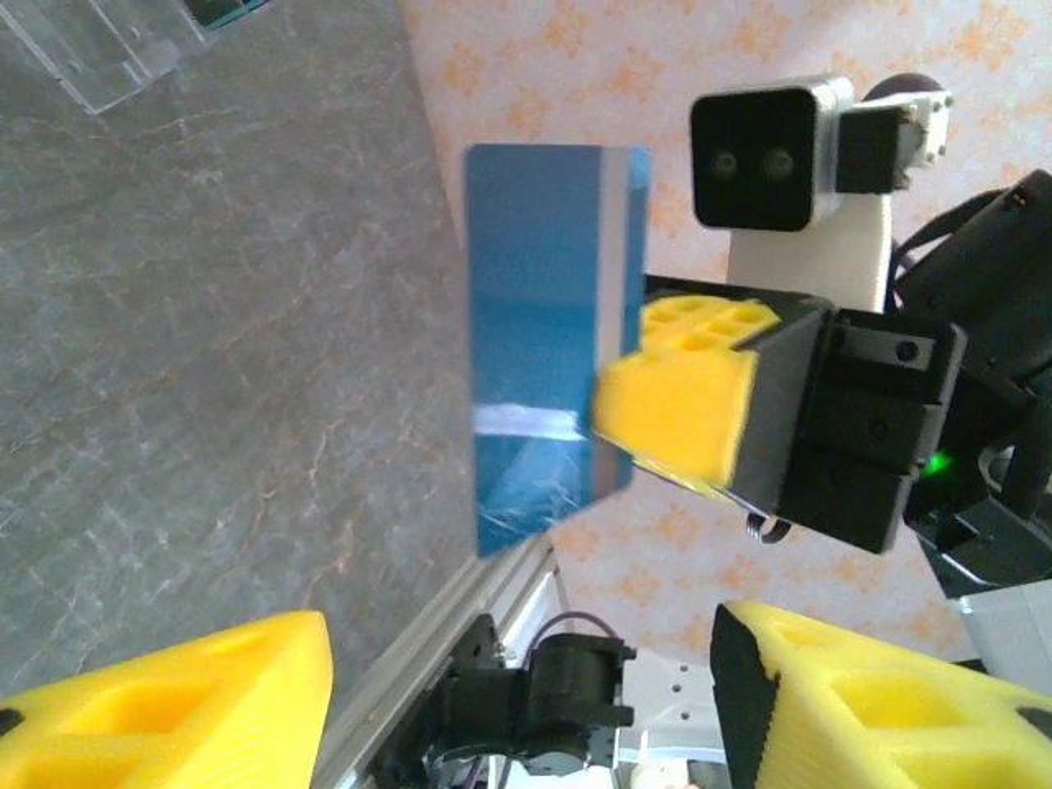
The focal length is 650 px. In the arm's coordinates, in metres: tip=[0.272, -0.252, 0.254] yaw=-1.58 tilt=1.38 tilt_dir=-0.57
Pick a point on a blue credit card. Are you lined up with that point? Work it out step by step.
Blue credit card: pixel (556, 212)
Where the gripper would land if lowered straight down: left of the picture
Error right in the picture ≈ -0.001 m
Error up in the picture ≈ 0.082 m
Picture right, in the arm's axes = (cos(yaw), sin(yaw)) = (cos(-1.58), sin(-1.58)) = (-0.009, -1.000)
Picture up, in the arm's axes = (-sin(yaw), cos(yaw)) = (1.000, -0.009)
Move = error right × picture right + error up × picture up = -0.001 × (-0.009, -1.000) + 0.082 × (1.000, -0.009) = (0.082, 0.000) m
New position = tip + move = (0.272, -0.252) + (0.082, 0.000) = (0.354, -0.252) m
Length of the move = √(0.082² + 0.000²) = 0.082 m
Lined up (within 0.02 m)? 0.082 ≥ 0.02, so no
